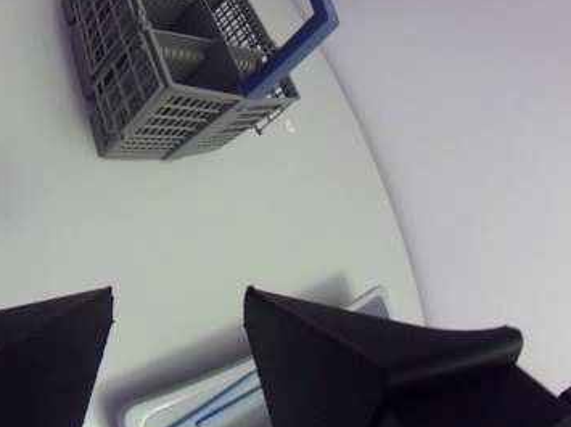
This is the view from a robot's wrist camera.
(1) Okay, how far behind the basket at (182, 42) does point (465, 138) sit?
Solution: ~38.1 centimeters
(2) For this photo, is point (481, 183) or point (188, 53) closer to the camera?
Solution: Point (188, 53)
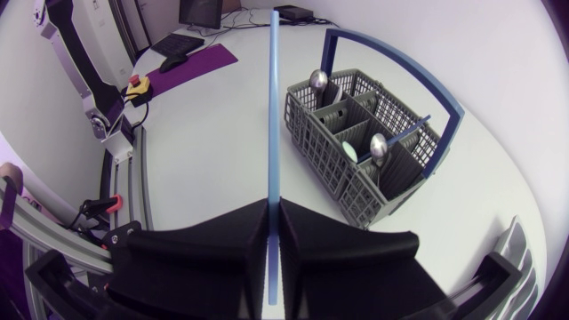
(3) Okay, how far behind the basket at (356, 169) does point (164, 190) sit?
Solution: ~13.3 centimeters
(4) For this photo, is point (113, 188) or point (131, 30) closer to the camera?
Solution: Point (113, 188)
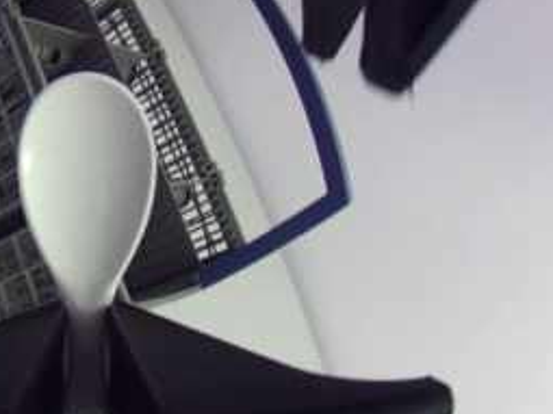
(5) Okay, how far behind the white spoon at (79, 207) does the blue handle at (306, 85) sit?
Solution: ~14.1 centimeters
(6) For this photo, is point (209, 224) or point (246, 109) closer to the camera?
Solution: Point (209, 224)
